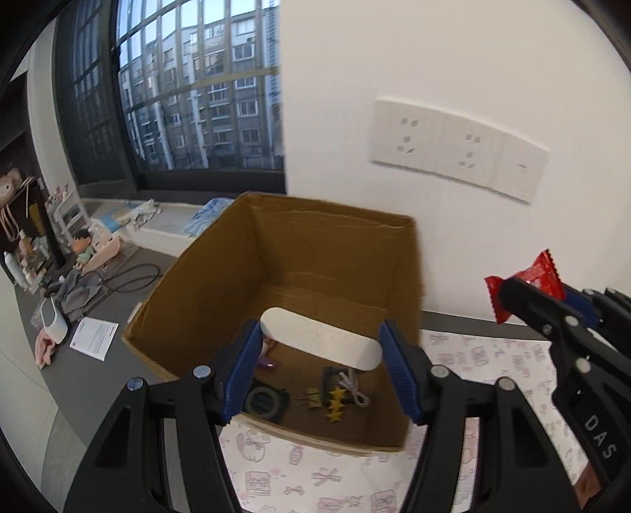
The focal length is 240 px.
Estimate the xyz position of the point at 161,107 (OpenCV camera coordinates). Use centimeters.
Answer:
(-57.7, -55.5, 59.7)

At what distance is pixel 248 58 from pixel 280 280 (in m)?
0.597

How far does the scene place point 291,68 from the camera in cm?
23.7

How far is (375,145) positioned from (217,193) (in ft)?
1.485

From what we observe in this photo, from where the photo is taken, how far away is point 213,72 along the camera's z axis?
0.499 meters

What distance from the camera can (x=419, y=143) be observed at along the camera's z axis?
0.263 m

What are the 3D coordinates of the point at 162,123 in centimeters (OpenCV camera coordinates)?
(-58.8, -50.8, 64.3)

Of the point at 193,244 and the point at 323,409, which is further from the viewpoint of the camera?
the point at 323,409

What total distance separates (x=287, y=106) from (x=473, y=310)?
512mm

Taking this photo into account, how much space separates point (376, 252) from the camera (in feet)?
1.260

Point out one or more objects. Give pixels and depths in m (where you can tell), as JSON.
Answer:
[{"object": "printed paper", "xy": [94, 337]}, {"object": "dark round-faced gadget", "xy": [264, 402], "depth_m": 0.317}, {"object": "white socket panel", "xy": [458, 149], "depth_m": 0.249}, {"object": "white cable", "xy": [354, 390]}, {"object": "cardboard box", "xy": [221, 276], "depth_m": 0.354}, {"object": "pink-patterned mat", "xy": [283, 473]}]

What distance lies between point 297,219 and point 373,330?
0.242 metres

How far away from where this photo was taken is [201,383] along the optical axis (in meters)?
0.067

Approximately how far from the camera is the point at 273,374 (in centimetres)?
36.2

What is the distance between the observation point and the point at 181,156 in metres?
0.720

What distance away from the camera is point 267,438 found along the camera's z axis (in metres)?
0.292

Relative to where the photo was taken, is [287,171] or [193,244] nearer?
[193,244]

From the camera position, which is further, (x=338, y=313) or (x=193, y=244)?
(x=338, y=313)
